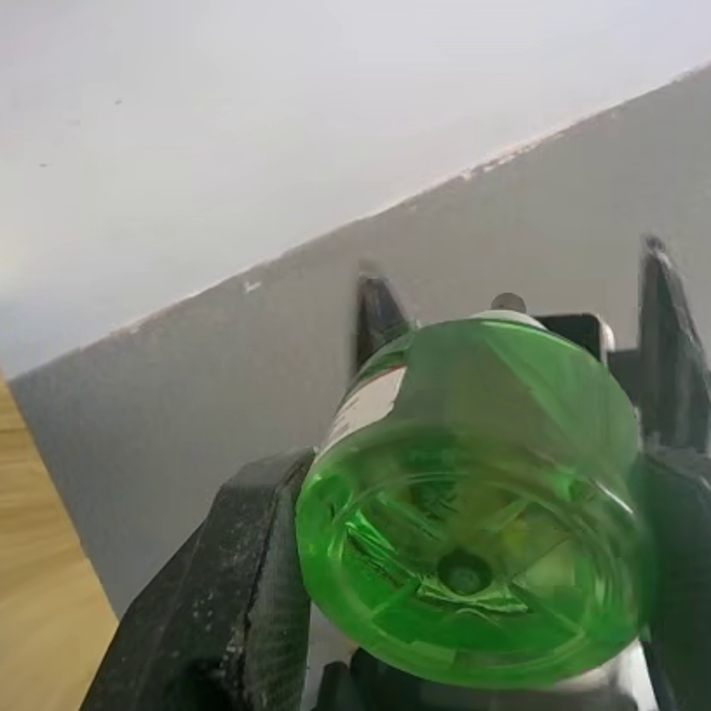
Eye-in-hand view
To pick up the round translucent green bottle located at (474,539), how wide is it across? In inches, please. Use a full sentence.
The round translucent green bottle located at (474,539) is roughly 1.5 in across.
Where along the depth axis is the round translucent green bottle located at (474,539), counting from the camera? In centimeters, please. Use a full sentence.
In this image, the depth of the round translucent green bottle located at (474,539) is roughly 8.1 cm.
